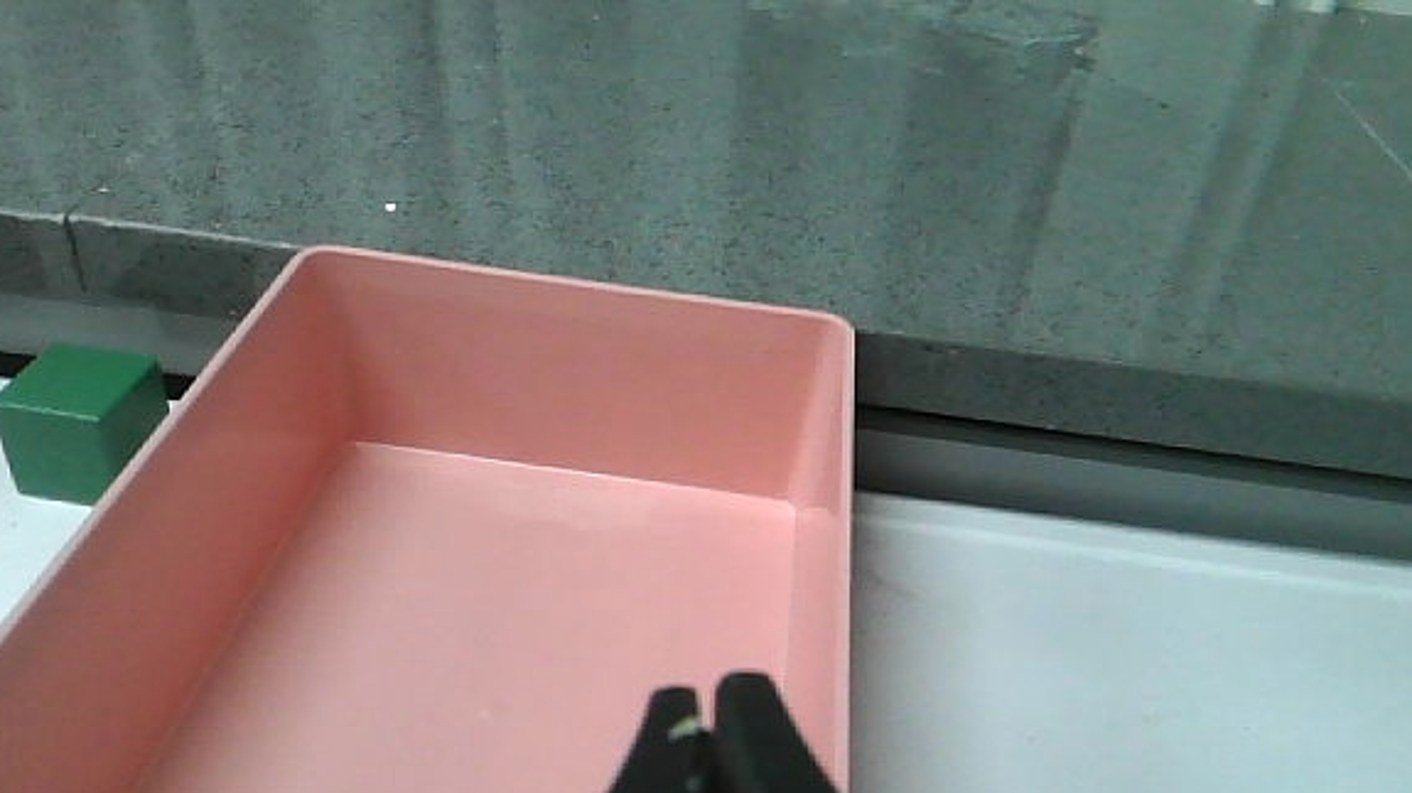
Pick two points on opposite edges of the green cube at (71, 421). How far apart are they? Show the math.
True size ≈ 7.2 cm
Endpoints: (16, 477), (139, 353)
Size in pixels = √((139 - 16)² + (477 - 353)²) = 175 px
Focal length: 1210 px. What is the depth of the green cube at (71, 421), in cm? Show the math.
Distance from the camera = focal length · true size / size in pixels = 1210 · 7.2 / 175 = 49.8 cm
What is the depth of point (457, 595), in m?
0.496
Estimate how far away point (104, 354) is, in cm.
53.3
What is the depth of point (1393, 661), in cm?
52.9
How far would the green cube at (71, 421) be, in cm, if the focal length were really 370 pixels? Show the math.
Distance from the camera = focal length · true size / size in pixels = 370 · 7.2 / 175 = 15.2 cm
